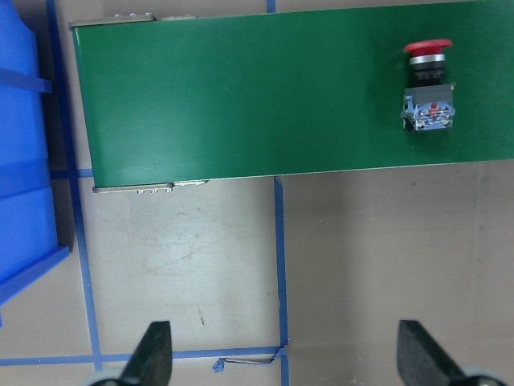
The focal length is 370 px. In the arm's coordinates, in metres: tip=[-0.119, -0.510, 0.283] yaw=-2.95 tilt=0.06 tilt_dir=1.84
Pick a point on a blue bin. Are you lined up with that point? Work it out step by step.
Blue bin: pixel (30, 252)
Spot straight below the gripper: (268, 203)
Offset right in the image ≈ -0.247 m
Offset up in the image ≈ -0.037 m
Image right, in the arm's axes = (cos(yaw), sin(yaw)) = (cos(-2.95), sin(-2.95)) = (-0.982, -0.190)
Image up, in the arm's axes = (-sin(yaw), cos(yaw)) = (0.190, -0.982)
Move = offset right × image right + offset up × image up = -0.247 × (-0.982, -0.190) + (-0.037) × (0.190, -0.982) = (0.236, 0.083) m
New position = tip + move = (-0.119, -0.510) + (0.236, 0.083) = (0.117, -0.427) m
Length of the move = √(0.236² + 0.083²) = 0.250 m
Lined up (within 0.02 m)? 0.250 ≥ 0.02, so no
